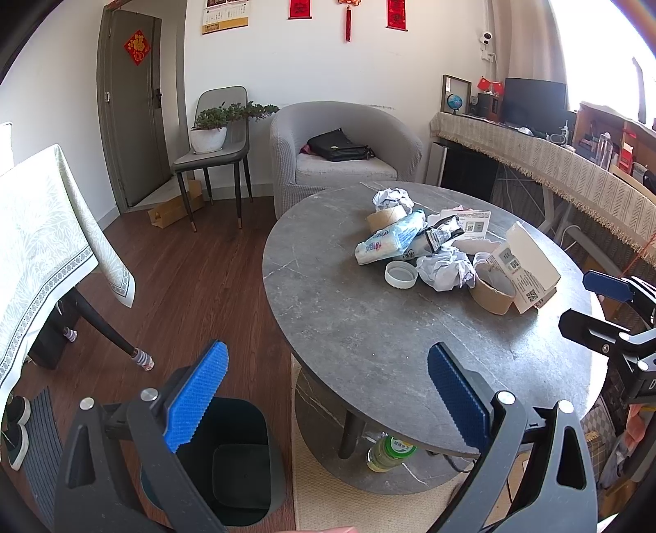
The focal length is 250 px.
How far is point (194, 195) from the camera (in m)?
1.55
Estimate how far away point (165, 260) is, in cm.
112.1
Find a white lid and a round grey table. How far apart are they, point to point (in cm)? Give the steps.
White lid: at (401, 275), depth ≈ 23.4 cm
Round grey table: at (349, 328), depth ≈ 18.6 cm
Offset in the image plane ≈ 6.7 cm
Depth offset = 23.4 - 18.6 = 4.8 cm
Distance = sqrt(offset in the image plane^2 + depth offset^2) = sqrt(6.7^2 + 4.8^2) = 8.2 cm
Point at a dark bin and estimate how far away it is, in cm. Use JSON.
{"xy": [230, 463], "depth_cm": 45.2}
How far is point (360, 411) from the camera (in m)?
0.14
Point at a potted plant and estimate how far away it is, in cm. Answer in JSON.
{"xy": [211, 135], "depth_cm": 111.8}
